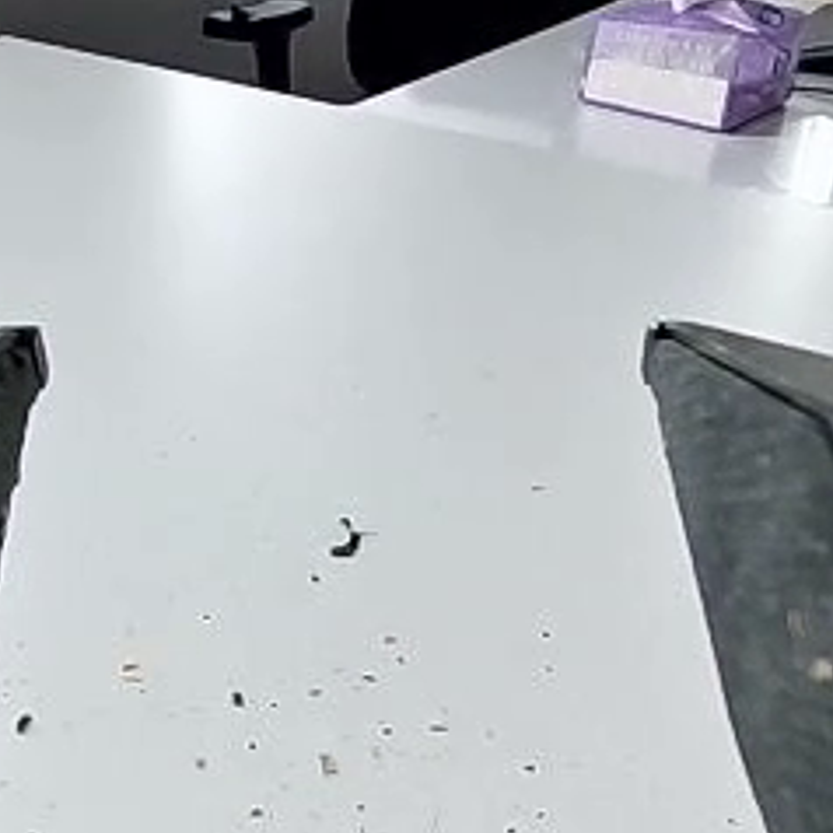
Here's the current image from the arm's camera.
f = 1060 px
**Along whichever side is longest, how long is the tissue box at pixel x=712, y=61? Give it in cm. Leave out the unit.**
12.8

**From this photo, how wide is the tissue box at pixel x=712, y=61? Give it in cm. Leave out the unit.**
7.1

